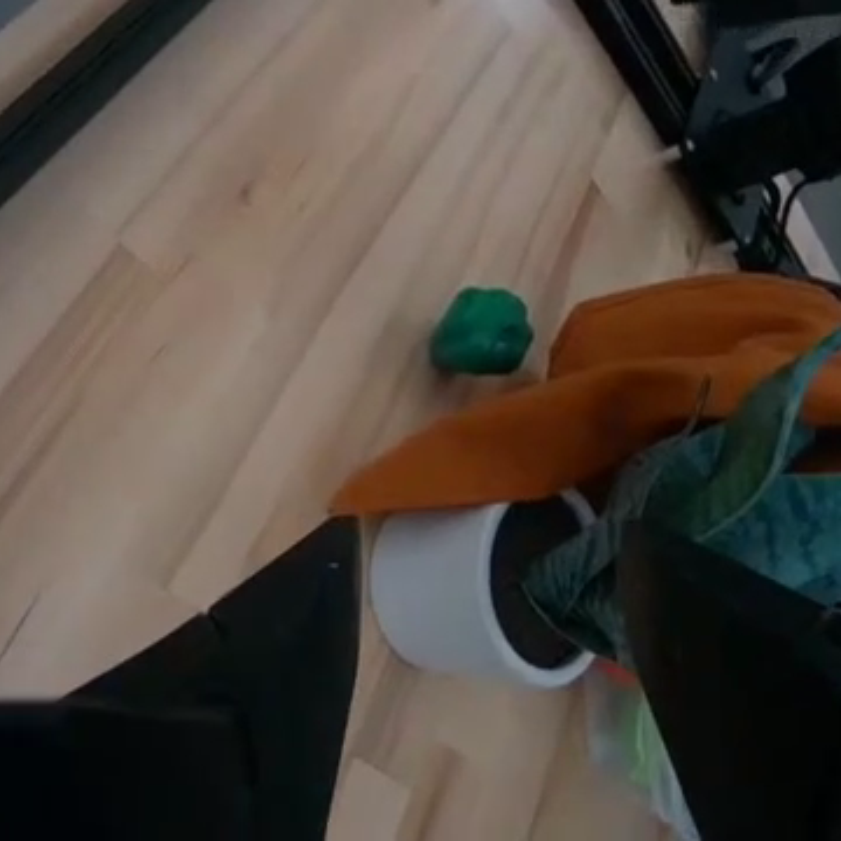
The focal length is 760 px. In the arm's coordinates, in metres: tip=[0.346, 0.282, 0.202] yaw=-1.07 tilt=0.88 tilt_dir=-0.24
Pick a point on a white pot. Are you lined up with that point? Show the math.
White pot: pixel (433, 545)
Where the gripper would land if it went straight down: (77, 599)
Error right in the picture ≈ 0.138 m
Error up in the picture ≈ 0.026 m
Picture right, in the arm's axes = (cos(yaw), sin(yaw)) = (cos(-1.07), sin(-1.07)) = (0.480, -0.877)
Picture up, in the arm's axes = (-sin(yaw), cos(yaw)) = (0.877, 0.480)
Move = error right * picture right + error up * picture up = 0.138 * (0.480, -0.877) + 0.026 * (0.877, 0.480) = (0.089, -0.109) m
Target = tip + move = (0.346, 0.282) + (0.089, -0.109) = (0.435, 0.173) m
Length of the move = sqrt(0.089^2 + (-0.109)^2) = 0.141 m
Lined up (within 0.02 m)? 0.141 >= 0.02, so no
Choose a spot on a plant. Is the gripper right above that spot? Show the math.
Plant: pixel (797, 524)
Where the gripper would land if it went straight down: (77, 599)
Error right in the picture ≈ 0.201 m
Error up in the picture ≈ 0.026 m
Picture right, in the arm's axes = (cos(yaw), sin(yaw)) = (cos(-1.07), sin(-1.07)) = (0.480, -0.877)
Picture up, in the arm's axes = (-sin(yaw), cos(yaw)) = (0.877, 0.480)
Move = error right * picture right + error up * picture up = 0.201 * (0.480, -0.877) + 0.026 * (0.877, 0.480) = (0.119, -0.164) m
Target = tip + move = (0.346, 0.282) + (0.119, -0.164) = (0.465, 0.118) m
Length of the move = sqrt(0.119^2 + (-0.164)^2) = 0.203 m
Lined up (within 0.02 m)? 0.203 >= 0.02, so no
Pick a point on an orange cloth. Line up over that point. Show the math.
Orange cloth: pixel (657, 337)
Where the gripper would land if it went straight down: (77, 599)
Error right in the picture ≈ 0.218 m
Error up in the picture ≈ 0.122 m
Picture right, in the arm's axes = (cos(yaw), sin(yaw)) = (cos(-1.07), sin(-1.07)) = (0.480, -0.877)
Picture up, in the arm's axes = (-sin(yaw), cos(yaw)) = (0.877, 0.480)
Move = error right * picture right + error up * picture up = 0.218 * (0.480, -0.877) + 0.122 * (0.877, 0.480) = (0.212, -0.133) m
Target = tip + move = (0.346, 0.282) + (0.212, -0.133) = (0.558, 0.149) m
Length of the move = sqrt(0.212^2 + (-0.133)^2) = 0.250 m
Lined up to begin with (within 0.02 m)? 0.250 >= 0.02, so no
